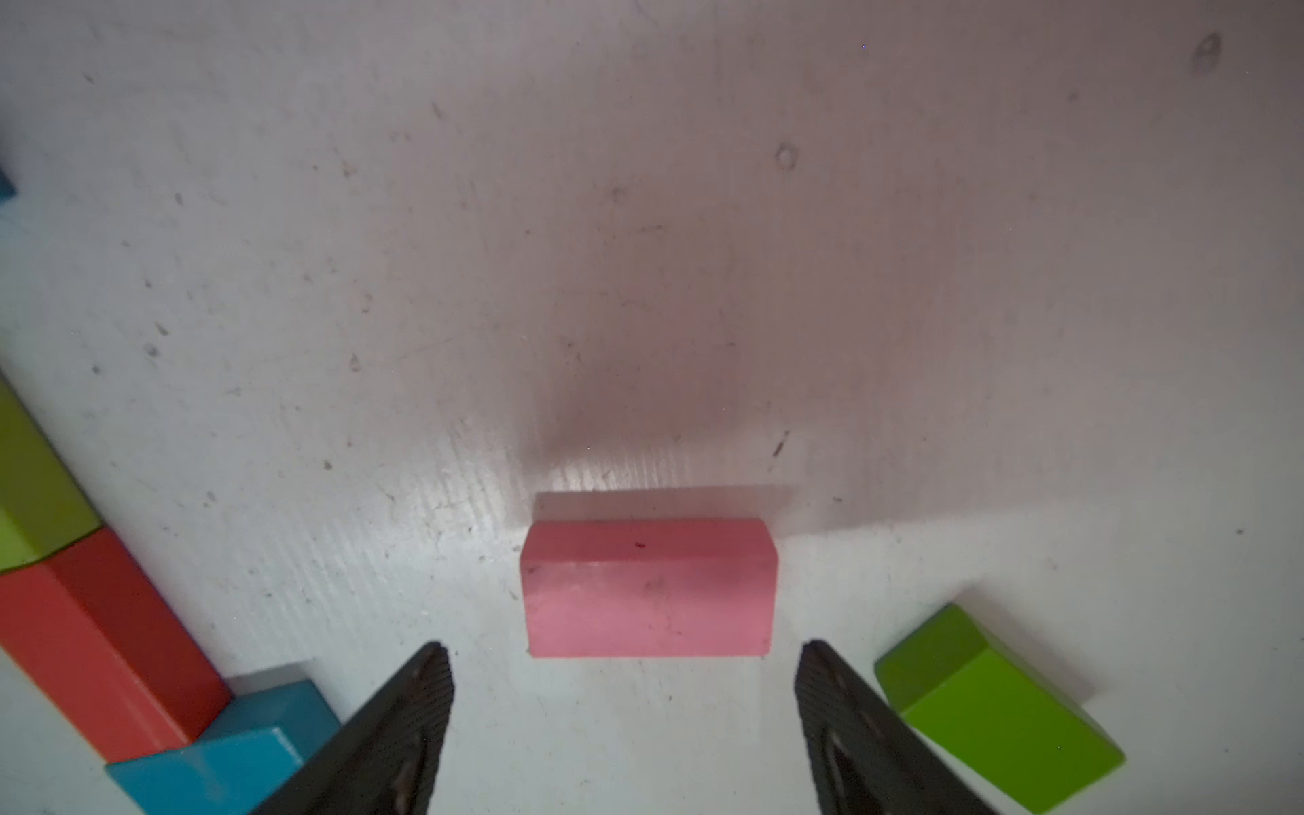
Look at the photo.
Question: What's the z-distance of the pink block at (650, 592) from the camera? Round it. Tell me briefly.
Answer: It's 11 centimetres away.

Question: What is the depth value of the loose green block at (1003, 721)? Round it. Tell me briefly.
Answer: About 12 centimetres from the camera.

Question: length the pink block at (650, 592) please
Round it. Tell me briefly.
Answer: That's around 6 centimetres.

